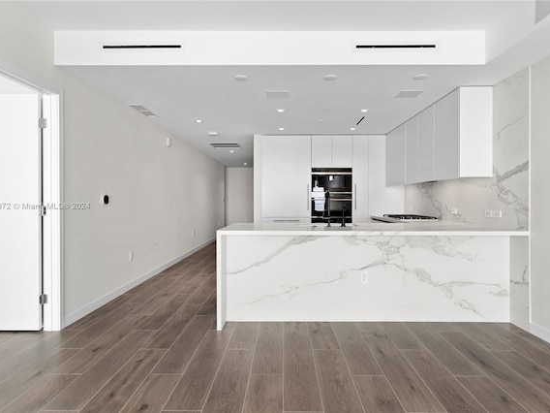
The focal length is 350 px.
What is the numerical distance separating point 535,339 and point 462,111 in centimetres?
222

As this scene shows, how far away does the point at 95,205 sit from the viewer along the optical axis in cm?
374

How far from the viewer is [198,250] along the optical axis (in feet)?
26.3

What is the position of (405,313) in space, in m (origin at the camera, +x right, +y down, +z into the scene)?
(1.25, 1.03, 3.33)

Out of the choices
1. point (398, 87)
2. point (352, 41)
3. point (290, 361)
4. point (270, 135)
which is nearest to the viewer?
point (290, 361)

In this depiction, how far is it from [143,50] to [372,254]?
9.07 feet

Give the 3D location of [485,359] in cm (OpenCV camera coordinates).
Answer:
(153, 111, 252)

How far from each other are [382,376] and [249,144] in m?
5.45

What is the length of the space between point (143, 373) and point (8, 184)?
2.07m

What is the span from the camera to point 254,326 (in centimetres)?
322

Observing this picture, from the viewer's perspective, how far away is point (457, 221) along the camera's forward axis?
4.31m

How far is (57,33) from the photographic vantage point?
3037 mm

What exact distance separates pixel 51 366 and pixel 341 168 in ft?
15.8

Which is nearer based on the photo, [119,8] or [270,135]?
[119,8]

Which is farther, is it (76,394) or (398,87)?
(398,87)

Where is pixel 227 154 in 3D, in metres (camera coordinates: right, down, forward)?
(-1.18, -1.27, 8.53)

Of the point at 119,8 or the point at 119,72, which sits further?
the point at 119,72

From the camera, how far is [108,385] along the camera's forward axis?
2167 millimetres

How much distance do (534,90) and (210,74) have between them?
9.37 feet

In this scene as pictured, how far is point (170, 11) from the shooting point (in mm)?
2643

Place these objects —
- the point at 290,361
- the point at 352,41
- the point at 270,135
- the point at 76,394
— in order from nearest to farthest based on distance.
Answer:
the point at 76,394
the point at 290,361
the point at 352,41
the point at 270,135

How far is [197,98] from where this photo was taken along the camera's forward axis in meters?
3.92

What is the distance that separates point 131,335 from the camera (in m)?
2.97
